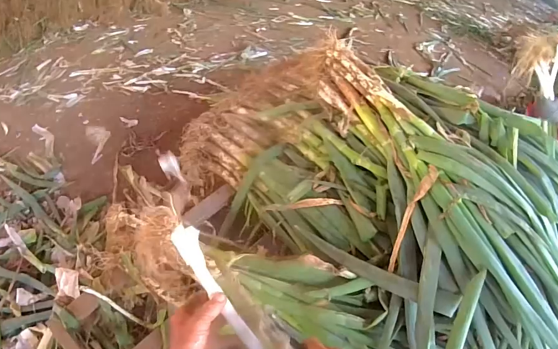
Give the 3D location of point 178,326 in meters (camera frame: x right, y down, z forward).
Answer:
(-0.135, 0.201, 0.470)

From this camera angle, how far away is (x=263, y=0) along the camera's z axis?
3.28 m

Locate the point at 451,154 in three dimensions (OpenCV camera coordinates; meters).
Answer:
(0.303, -0.045, 0.629)

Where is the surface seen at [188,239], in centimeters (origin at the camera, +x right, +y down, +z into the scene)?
(-13.3, 9.4, 54.6)

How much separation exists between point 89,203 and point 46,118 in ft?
2.15

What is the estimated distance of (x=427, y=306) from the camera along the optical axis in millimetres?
546

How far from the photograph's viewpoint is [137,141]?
4.938 ft

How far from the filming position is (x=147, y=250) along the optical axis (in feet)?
1.87

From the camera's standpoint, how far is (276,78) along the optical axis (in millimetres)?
1046

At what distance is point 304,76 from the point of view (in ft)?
3.08

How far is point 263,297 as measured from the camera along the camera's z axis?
2.207 ft

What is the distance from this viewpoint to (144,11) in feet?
8.62

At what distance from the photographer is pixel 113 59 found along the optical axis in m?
2.02
